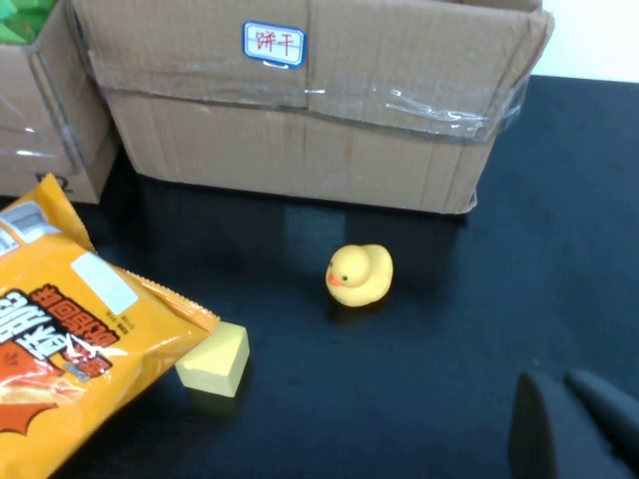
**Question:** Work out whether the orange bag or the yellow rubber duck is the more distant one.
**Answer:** the yellow rubber duck

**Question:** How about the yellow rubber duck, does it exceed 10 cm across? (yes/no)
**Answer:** no

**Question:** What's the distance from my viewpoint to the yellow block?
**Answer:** approx. 36.9 cm

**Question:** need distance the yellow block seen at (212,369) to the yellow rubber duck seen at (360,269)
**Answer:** approx. 12.1 cm

